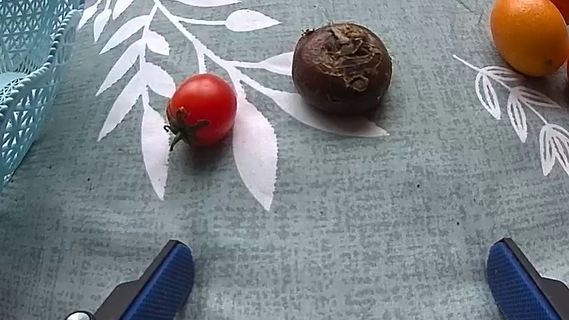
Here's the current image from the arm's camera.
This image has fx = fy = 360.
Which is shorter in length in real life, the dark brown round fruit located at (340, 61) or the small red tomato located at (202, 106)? the small red tomato
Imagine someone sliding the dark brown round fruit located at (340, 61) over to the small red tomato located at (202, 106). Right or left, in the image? left
